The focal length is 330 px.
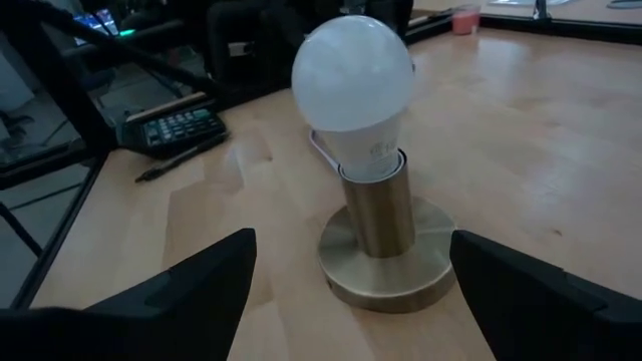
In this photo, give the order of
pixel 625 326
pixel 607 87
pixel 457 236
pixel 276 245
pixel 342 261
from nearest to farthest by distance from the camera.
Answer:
pixel 625 326
pixel 457 236
pixel 342 261
pixel 276 245
pixel 607 87

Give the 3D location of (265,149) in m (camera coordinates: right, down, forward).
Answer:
(-0.073, -0.040, 0.419)

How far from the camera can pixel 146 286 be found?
0.065 metres

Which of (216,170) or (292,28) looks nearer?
(292,28)

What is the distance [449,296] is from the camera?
20.5cm

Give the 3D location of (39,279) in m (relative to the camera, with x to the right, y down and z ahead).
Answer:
(-0.273, 0.094, 0.311)

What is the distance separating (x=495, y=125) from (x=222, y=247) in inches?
13.09

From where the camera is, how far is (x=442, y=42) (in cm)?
59.9

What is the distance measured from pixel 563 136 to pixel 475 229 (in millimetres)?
144

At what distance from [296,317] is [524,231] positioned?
171 mm

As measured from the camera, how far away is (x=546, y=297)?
0.066m

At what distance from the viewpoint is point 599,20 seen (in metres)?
0.495

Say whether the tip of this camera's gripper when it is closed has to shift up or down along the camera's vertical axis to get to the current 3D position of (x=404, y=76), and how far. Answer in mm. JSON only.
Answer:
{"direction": "up", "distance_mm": 66}

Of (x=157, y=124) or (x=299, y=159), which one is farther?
(x=157, y=124)

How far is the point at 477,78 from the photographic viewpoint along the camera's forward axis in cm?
43.9

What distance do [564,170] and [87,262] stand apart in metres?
0.437

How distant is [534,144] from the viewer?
0.298 meters

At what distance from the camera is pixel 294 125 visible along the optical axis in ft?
1.503

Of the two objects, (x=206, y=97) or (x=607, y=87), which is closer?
(x=607, y=87)

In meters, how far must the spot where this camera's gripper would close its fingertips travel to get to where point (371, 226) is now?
0.102

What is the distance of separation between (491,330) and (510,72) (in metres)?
0.444

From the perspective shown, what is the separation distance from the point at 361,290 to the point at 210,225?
0.577 feet

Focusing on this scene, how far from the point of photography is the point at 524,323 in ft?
0.238

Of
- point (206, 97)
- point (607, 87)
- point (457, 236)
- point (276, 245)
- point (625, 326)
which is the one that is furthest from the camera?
point (206, 97)

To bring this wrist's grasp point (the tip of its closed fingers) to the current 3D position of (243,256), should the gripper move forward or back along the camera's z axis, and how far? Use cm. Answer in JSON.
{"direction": "back", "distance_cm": 2.1}

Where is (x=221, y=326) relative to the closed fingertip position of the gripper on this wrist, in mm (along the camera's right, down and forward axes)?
(-35, 16, -32)

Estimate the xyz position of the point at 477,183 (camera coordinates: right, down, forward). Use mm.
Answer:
(132, 1, 277)
